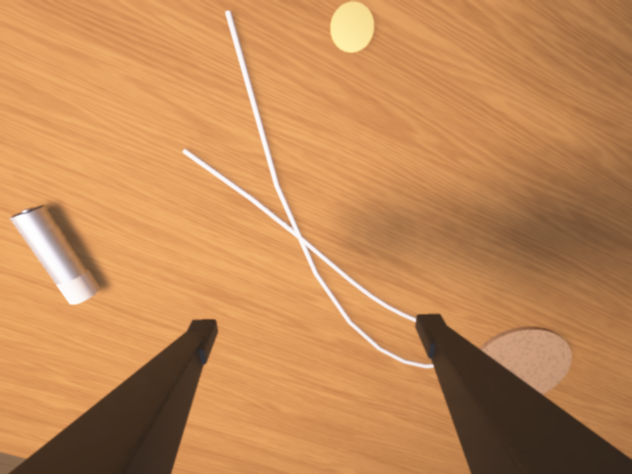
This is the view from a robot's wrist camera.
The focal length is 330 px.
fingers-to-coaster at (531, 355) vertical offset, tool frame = 119mm down
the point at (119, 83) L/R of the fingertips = left
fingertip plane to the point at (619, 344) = 106mm
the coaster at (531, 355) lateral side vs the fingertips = right
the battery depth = 226mm
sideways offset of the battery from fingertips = 175mm left
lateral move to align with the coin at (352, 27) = 21mm right
